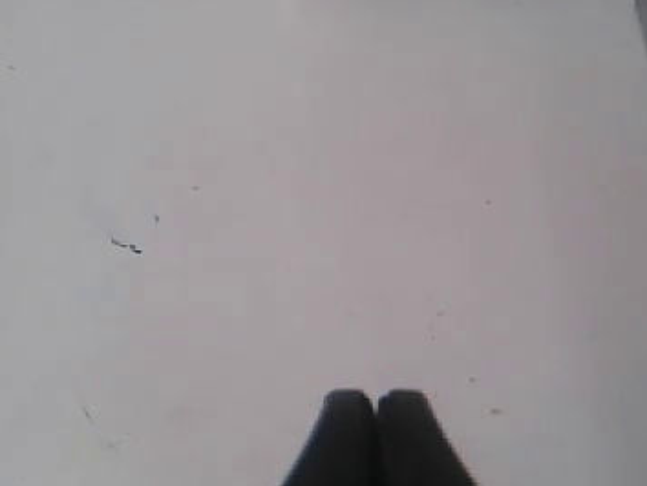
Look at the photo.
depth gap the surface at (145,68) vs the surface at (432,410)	7.8 centimetres
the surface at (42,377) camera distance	34.7 centimetres
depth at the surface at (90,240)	37.2 centimetres
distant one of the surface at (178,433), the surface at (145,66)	the surface at (145,66)
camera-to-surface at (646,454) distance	32.0 centimetres
